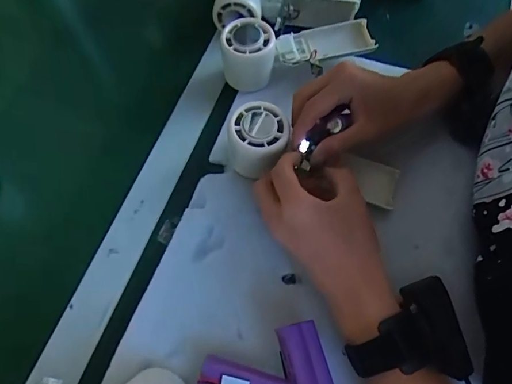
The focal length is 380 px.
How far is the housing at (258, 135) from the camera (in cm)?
36.0
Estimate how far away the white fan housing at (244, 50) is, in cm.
41.2
